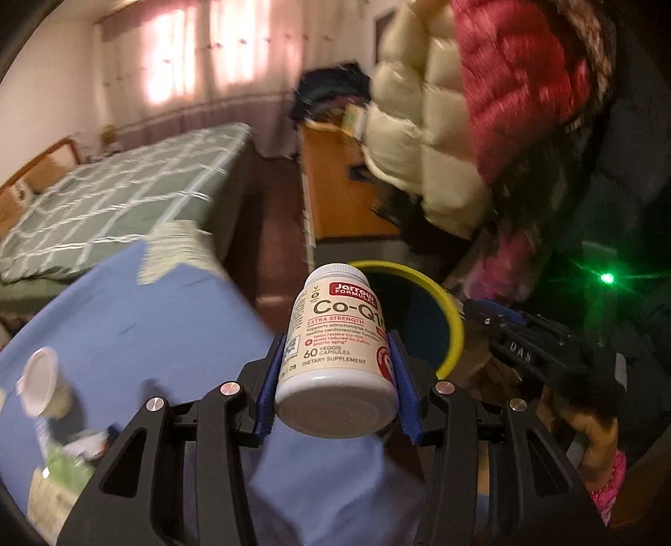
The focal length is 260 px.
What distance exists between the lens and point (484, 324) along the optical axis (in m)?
0.200

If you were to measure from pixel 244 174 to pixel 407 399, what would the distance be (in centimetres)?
177.1

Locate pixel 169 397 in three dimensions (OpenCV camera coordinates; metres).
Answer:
(-0.166, 0.122, 0.203)

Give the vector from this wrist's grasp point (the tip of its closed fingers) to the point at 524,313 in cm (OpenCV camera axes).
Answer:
(19.6, 0.2, 7.8)

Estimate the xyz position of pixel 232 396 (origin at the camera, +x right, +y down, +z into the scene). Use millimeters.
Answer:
(-30, 36, 68)

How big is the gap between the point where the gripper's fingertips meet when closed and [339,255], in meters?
0.592

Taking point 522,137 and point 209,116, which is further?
point 209,116

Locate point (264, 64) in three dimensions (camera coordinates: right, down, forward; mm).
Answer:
(-694, -2178, 1903)

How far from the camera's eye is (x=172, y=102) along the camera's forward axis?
76.42 inches

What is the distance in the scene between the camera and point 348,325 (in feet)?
0.307

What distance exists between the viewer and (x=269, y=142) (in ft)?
8.127

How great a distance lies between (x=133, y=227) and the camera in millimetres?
705

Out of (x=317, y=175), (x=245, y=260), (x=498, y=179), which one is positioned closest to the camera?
(x=498, y=179)

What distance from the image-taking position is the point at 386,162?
1.317ft

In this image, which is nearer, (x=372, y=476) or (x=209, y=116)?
(x=372, y=476)

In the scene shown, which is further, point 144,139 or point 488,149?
point 144,139

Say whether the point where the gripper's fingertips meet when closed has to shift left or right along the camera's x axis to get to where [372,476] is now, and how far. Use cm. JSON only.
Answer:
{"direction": "right", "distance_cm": 3.4}

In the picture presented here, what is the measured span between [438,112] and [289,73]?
2.602 meters

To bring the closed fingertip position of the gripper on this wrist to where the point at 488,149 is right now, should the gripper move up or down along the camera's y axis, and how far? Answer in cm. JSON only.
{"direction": "up", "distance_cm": 17.9}

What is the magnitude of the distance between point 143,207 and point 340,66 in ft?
7.315

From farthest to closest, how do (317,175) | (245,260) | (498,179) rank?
(245,260) > (317,175) > (498,179)

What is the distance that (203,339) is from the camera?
0.844 ft

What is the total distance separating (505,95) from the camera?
17.4 cm

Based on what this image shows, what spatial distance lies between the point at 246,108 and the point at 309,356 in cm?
293.0

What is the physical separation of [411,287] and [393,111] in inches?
11.70

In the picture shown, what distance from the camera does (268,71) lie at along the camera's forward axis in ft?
6.423

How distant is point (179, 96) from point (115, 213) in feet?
7.063
